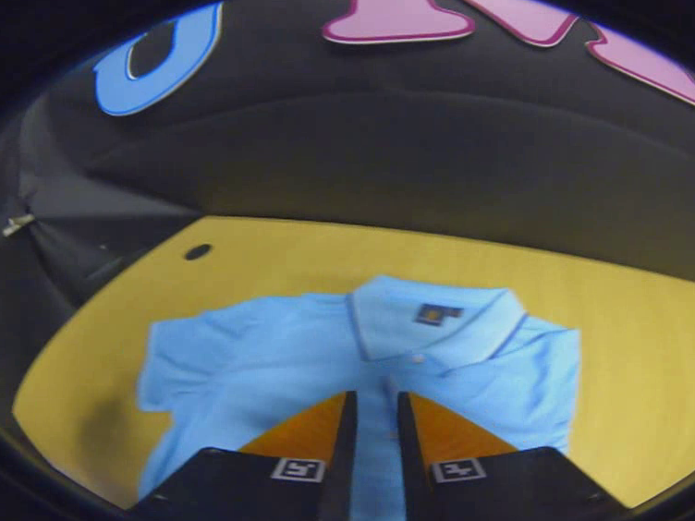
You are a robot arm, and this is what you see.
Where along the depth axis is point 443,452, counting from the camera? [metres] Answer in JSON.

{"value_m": 0.070}

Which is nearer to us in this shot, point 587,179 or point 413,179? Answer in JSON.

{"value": "point 587,179"}

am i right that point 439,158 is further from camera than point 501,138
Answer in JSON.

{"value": true}

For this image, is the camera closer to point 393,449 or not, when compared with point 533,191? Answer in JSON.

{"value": true}

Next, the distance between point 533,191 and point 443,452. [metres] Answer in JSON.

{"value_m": 0.313}

